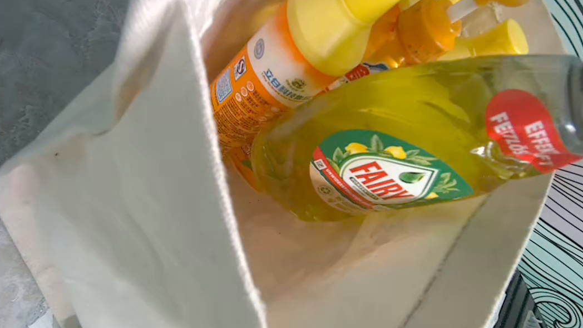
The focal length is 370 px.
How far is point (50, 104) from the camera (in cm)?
30.8
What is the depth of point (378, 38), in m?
0.245
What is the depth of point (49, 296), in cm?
27.3
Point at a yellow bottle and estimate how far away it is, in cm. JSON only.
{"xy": [306, 48], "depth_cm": 21.5}
